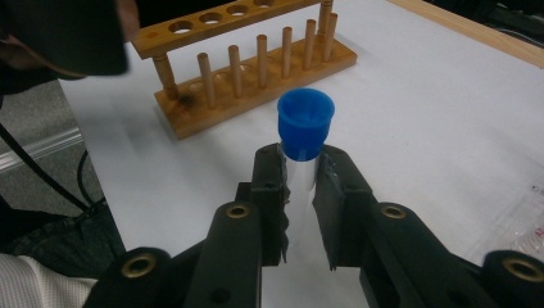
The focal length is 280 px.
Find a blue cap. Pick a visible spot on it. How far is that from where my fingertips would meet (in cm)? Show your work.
Where the fingertips would meet: pixel (293, 170), depth ≈ 11.2 cm
Blue cap: pixel (304, 104), depth ≈ 6.9 cm
Ahead = object depth − fingertip depth = 6.9 − 11.2 = -4.3 cm
Right of the fingertips ≈ -0.1 cm
Down from the fingertips ≈ -1.9 cm
Straight-line distance = √(ahead² + right² + down²) = √((-4.3)² + (-0.1)² + (-1.9)²) = 4.7 cm
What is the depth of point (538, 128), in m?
0.287
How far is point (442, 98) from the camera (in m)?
0.319
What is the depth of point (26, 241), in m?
0.269
